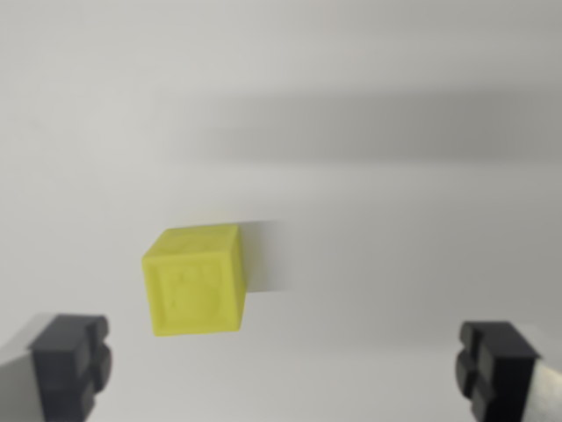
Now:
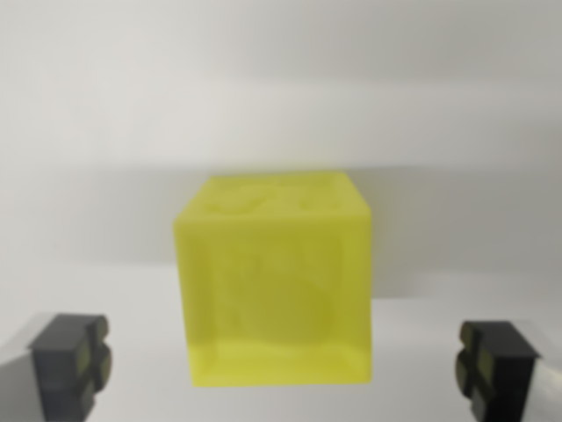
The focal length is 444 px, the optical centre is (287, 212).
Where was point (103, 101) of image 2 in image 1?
[106, 193]
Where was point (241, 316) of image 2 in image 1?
[175, 301]
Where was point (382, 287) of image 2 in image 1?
[262, 285]
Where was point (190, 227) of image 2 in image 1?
[149, 260]
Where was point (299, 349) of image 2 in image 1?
[204, 315]
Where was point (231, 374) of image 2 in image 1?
[172, 329]
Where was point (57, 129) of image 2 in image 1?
[83, 208]
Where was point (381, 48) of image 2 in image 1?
[248, 164]
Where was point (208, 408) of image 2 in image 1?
[171, 357]
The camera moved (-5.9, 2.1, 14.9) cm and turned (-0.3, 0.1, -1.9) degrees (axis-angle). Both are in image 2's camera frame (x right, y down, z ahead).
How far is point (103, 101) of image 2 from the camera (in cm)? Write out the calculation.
In image 1: (106, 193)
Lens distortion: small
With the camera's turn undone = (106, 193) rotated by (0.3, -0.1, 1.9) degrees = (106, 185)
Parallax in y = 185 - 101 = 84 px
Pixels from centre = 185 - 212 = -27 px
Depth = (focal length × move down - pixels from centre × move ahead) / parallax = (444 × 2.1 - (-27) × 14.9) / 84 = (932.4 - (-402.3)) / 84 = 1334.7 / 84 = 15.9 cm
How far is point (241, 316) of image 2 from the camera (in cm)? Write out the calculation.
In image 1: (175, 301)
Lens distortion: small
With the camera's turn undone = (175, 301) rotated by (0.3, -0.1, 1.9) degrees = (171, 295)
Parallax in x = 171 - 241 = -70 px
Pixels from centre = 171 - 287 = -116 px
Depth = (focal length × move right - pixels from centre × move ahead) / parallax = (444 × (-5.9) - (-116) × 14.9) / (-70) = (-2619.6 - (-1728.4)) / (-70) = -891.2 / (-70) = 12.7 cm
